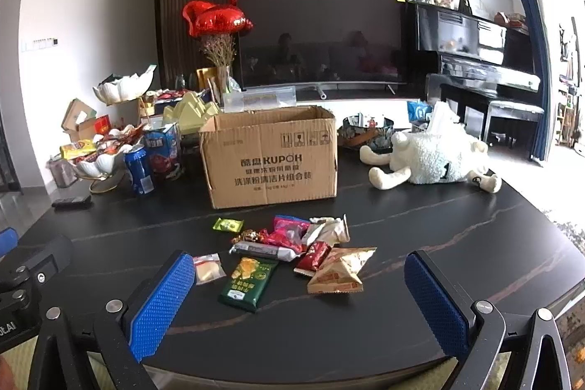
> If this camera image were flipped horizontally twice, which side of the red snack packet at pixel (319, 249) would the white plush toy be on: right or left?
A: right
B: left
A: right
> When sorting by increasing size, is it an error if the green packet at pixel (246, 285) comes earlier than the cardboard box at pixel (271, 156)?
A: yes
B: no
B: no
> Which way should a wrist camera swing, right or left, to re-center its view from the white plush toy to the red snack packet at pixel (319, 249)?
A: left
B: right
A: left
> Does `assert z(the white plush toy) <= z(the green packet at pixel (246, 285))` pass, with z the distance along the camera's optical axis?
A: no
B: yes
A: no
